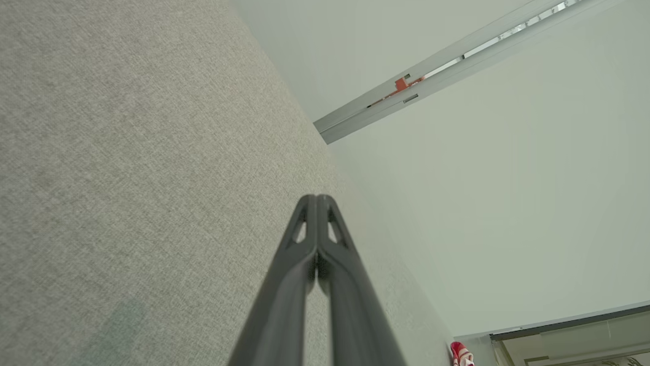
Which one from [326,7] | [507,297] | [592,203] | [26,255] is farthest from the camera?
[507,297]

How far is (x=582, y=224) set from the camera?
0.83 metres

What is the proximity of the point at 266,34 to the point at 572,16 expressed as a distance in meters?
0.61

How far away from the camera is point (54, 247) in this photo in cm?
12.2

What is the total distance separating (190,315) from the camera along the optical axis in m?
0.16

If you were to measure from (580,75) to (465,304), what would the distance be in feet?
2.55

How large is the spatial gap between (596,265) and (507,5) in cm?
80.2

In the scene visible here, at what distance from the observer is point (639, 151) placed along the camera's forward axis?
702mm

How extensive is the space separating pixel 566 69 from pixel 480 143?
218 millimetres

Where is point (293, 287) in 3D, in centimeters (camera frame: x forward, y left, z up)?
(6.8, 0.7, -2.4)

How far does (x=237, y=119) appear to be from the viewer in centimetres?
26.7

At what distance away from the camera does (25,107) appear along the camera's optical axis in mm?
130

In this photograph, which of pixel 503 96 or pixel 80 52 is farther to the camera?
pixel 503 96

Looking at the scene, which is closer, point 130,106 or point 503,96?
point 130,106

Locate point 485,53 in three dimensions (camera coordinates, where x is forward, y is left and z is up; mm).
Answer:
(638, -333, 269)

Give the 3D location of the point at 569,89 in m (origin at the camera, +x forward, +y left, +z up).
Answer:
(0.653, -0.521, 0.200)

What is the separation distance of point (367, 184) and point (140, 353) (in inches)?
29.52

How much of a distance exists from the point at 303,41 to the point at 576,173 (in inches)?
28.78

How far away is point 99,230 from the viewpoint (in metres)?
0.14

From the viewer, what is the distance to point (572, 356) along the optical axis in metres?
3.71

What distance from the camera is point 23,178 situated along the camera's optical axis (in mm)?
120

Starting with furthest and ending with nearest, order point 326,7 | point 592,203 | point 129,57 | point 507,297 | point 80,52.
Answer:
point 507,297 > point 592,203 > point 326,7 > point 129,57 > point 80,52

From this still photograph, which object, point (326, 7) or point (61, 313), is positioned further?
point (326, 7)
